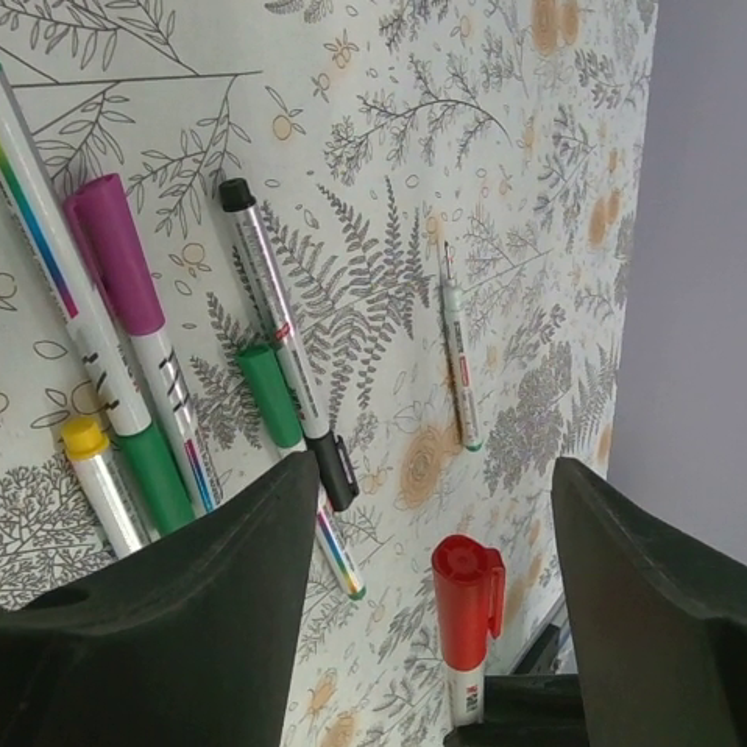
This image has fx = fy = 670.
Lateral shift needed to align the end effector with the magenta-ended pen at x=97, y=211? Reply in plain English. Around 0.08 meters to the left.
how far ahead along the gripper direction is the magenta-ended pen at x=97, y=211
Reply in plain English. Roughly 0.06 meters ahead of the tips.
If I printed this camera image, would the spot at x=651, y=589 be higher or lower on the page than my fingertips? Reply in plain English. The spot at x=651, y=589 is lower in the camera image.
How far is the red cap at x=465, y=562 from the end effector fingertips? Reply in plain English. My estimate: 0.02 meters.
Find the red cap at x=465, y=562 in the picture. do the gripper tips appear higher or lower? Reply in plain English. The gripper tips are higher in the picture.
